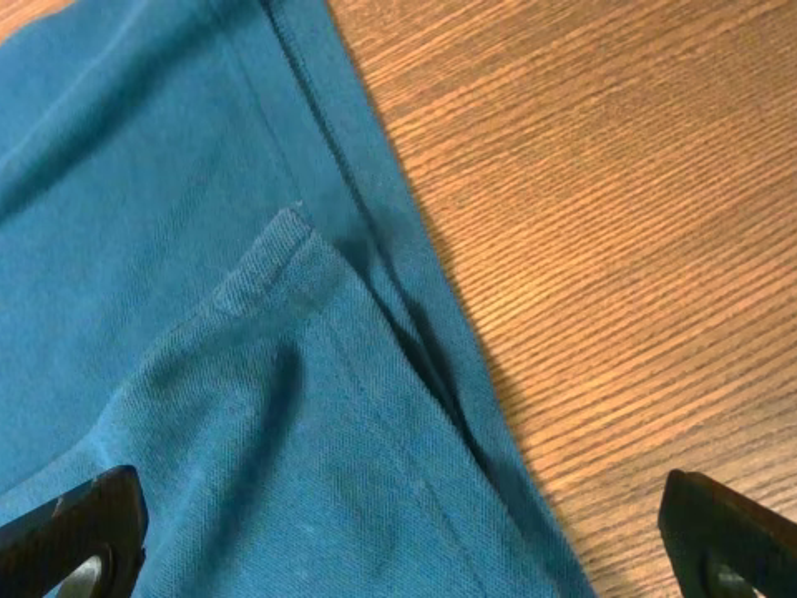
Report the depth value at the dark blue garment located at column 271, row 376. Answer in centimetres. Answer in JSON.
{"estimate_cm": 18.3}
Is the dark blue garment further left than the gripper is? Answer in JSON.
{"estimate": true}
